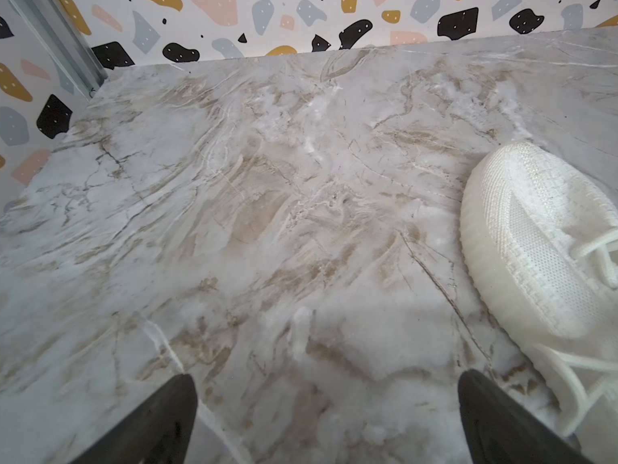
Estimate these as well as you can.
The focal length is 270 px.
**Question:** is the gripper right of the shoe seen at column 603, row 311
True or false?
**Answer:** False.

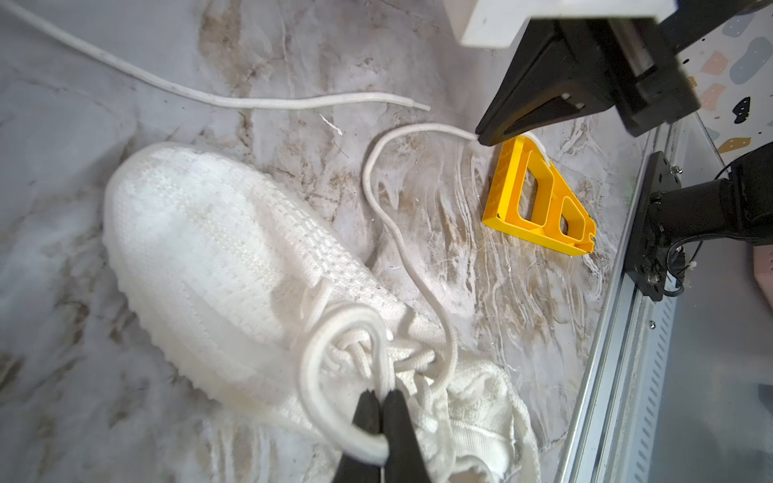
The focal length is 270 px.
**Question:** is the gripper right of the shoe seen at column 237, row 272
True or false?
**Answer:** True.

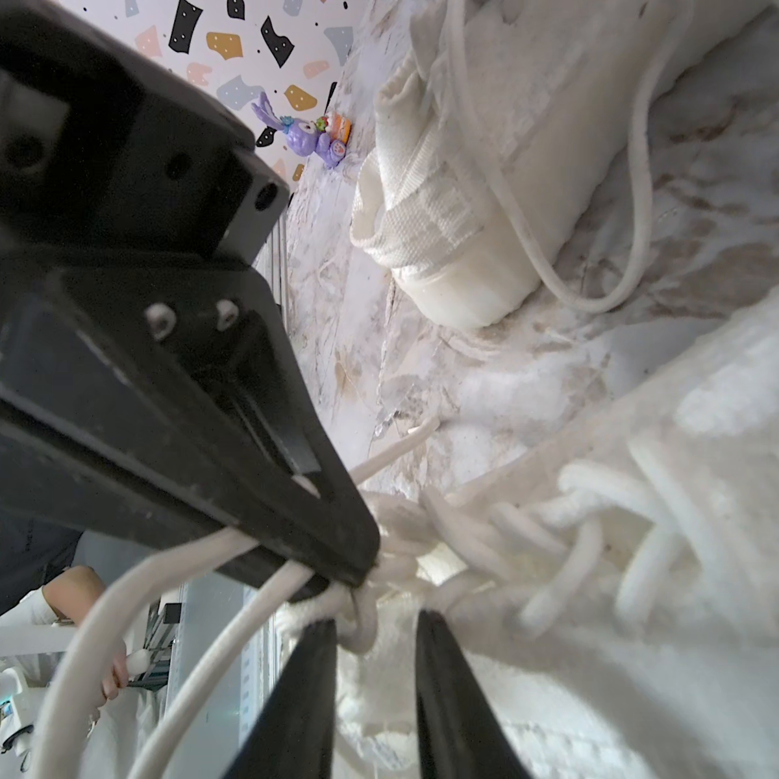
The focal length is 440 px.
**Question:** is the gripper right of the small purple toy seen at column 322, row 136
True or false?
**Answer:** True.

